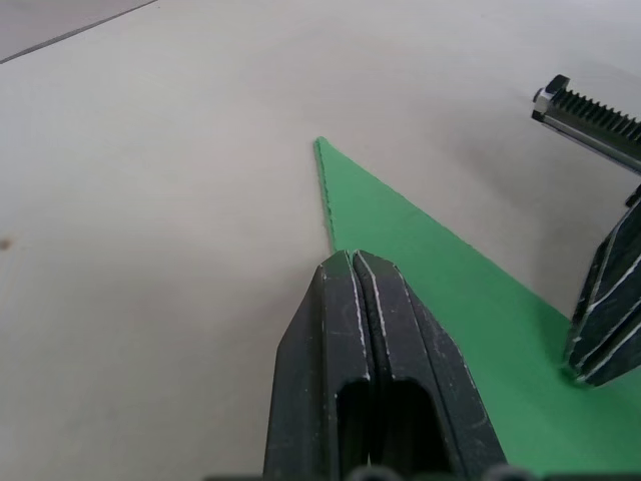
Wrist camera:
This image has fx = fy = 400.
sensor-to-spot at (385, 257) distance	11cm
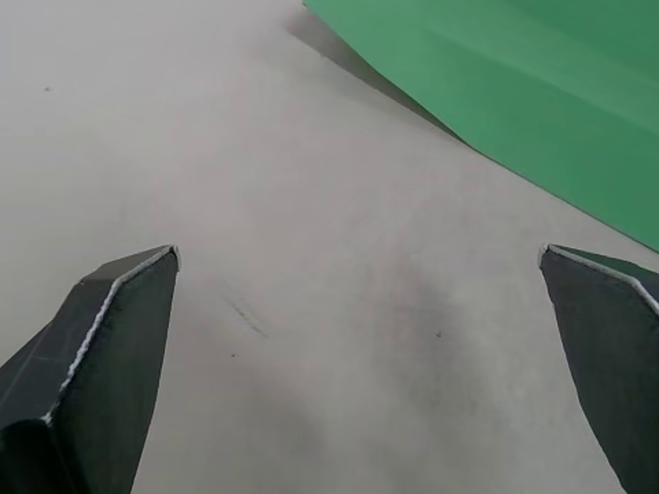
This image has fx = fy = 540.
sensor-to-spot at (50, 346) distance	6cm
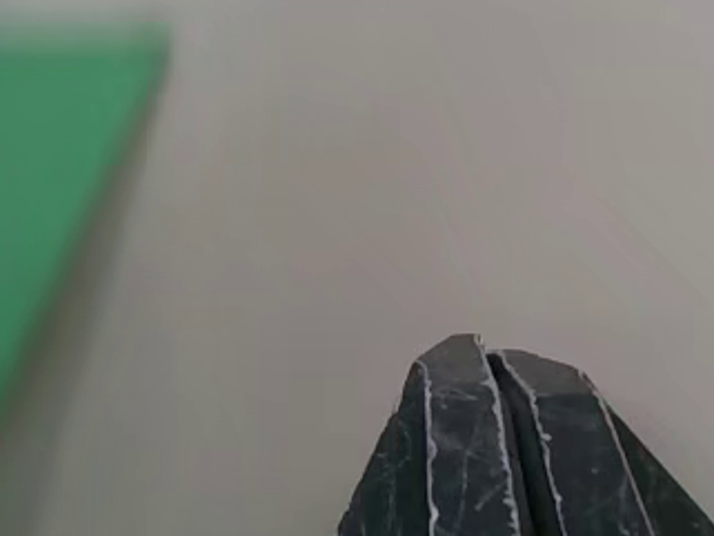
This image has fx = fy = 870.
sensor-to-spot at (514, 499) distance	6cm
